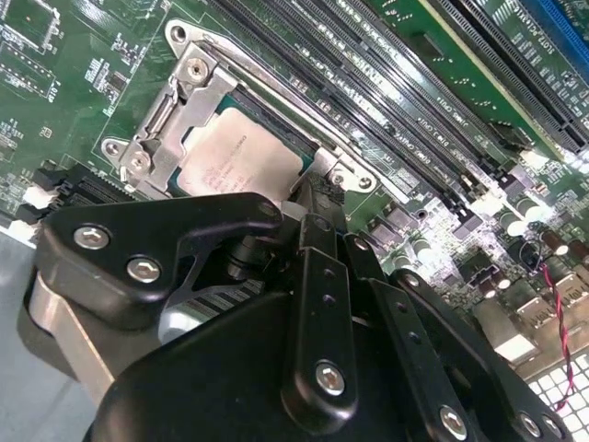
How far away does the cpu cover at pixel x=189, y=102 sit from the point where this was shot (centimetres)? Roughly 13.8 cm.
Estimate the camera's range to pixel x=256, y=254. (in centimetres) Roughly 10.9 cm.
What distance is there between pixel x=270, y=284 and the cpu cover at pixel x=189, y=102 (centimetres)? Roughly 7.6 cm.
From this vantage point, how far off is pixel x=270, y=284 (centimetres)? Roughly 11.1 cm.
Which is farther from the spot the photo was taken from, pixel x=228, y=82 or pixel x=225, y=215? Pixel x=228, y=82.
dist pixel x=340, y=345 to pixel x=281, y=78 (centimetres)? Roughly 10.4 cm.
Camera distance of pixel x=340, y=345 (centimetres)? Roughly 7.1 cm.
